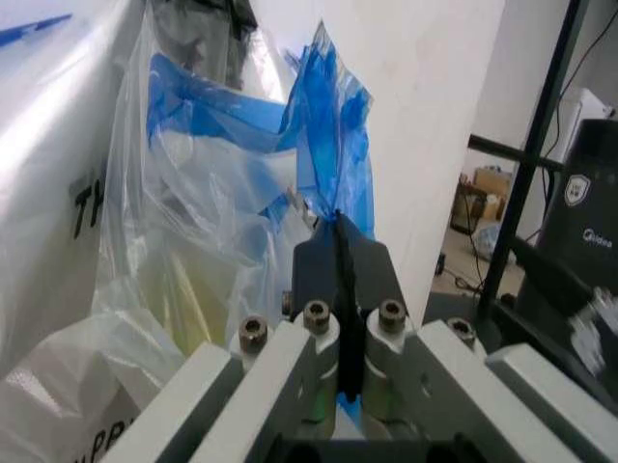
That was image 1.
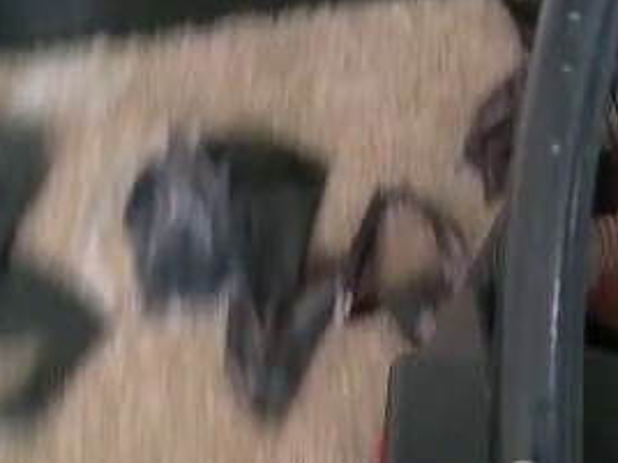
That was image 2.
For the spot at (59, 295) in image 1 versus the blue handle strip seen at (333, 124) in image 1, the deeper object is the spot at (59, 295) in image 1.
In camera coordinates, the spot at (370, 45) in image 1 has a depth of 38.5 cm.
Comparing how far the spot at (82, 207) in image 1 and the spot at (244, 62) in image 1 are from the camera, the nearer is the spot at (82, 207) in image 1.
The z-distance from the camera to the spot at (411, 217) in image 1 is 52.5 cm.
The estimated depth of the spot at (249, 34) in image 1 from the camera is 27.0 cm.
